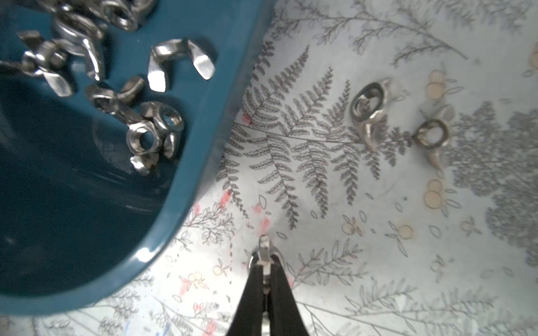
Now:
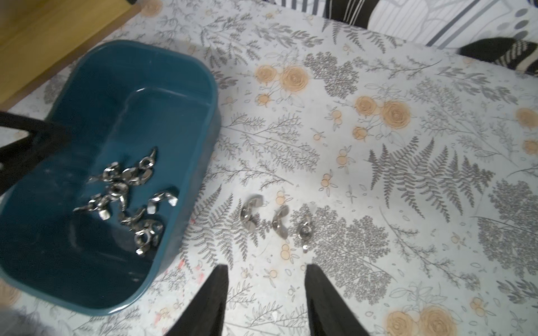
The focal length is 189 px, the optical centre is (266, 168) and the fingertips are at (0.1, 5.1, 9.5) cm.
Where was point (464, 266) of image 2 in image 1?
out of view
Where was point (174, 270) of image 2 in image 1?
[212, 208]
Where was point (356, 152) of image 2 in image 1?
out of view
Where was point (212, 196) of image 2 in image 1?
[288, 71]
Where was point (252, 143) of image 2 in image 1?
out of view
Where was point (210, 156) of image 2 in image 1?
out of view
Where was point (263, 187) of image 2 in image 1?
[401, 60]
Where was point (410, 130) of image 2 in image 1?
out of view
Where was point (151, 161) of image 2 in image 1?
out of view
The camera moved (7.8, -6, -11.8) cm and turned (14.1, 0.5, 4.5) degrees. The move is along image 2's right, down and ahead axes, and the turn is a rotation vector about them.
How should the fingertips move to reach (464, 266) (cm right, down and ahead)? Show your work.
Match in image 1: out of view, so can't triangulate
Depth ≈ 21.8 cm
Right of the camera ≈ 22.9 cm
Down from the camera ≈ 10.6 cm
From the fingertips = (right, down, depth) - fingertips = (22.9, 10.6, 21.8) - (0.1, 5.1, 9.5) = (22.8, 5.5, 12.3) cm
Would the fingertips close on that exact spot? no
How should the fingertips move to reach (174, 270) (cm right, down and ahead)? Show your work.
Match in image 1: (212, 208)
Lens distortion: small
Without the rotation = (212, 208) rotated by (-14.1, -0.5, -4.5) degrees = (211, 265)
Disparity in x = 211 - 174 = 37 px
Pixels from centre = 211 - 266 = -55 px
Depth = (focal length × move right - pixels from centre × move ahead) / disparity = (189 × 7.8 - (-55) × (-11.8)) / 37 = (1474.2 - 649) / 37 = 825.2 / 37 = 22.3 cm
Right of the camera ≈ -10.8 cm
Down from the camera ≈ 11.3 cm
From the fingertips = (right, down, depth) - fingertips = (-10.8, 11.3, 22.3) - (0.1, 5.1, 9.5) = (-10.9, 6.2, 12.8) cm
Would the fingertips close on that exact spot? no
